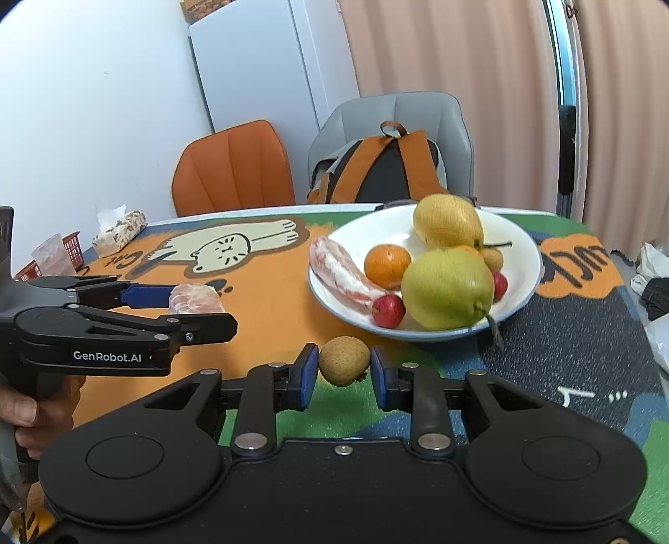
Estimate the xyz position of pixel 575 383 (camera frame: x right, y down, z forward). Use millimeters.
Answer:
(161, 74, 163)

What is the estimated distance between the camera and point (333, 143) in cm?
83.2

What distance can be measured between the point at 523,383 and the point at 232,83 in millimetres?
1304

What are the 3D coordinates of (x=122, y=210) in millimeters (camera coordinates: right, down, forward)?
(-583, -173, 658)

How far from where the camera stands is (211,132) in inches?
46.45

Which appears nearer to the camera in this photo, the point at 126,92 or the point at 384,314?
the point at 384,314

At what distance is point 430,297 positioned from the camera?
0.617 ft

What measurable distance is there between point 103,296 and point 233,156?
1033mm

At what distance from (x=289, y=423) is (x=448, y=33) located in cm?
150.5

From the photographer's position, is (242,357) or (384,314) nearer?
(384,314)

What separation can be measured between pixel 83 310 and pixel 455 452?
0.591ft

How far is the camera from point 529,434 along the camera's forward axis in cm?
5.2

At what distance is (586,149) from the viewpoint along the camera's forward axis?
101.4 cm

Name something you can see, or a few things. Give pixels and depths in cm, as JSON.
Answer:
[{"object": "big green pear", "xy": [448, 289], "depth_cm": 17.8}, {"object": "red cherry-like fruit", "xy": [389, 311], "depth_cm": 22.7}, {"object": "yellow pear", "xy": [448, 220], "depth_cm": 27.4}, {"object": "orange", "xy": [387, 260], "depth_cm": 26.5}, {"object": "small brown round fruit", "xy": [344, 361], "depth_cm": 13.1}]

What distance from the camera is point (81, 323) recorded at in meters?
0.11

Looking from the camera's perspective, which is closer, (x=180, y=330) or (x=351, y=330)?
(x=180, y=330)

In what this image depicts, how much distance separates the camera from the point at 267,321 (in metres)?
0.29

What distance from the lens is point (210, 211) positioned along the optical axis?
43.71 inches
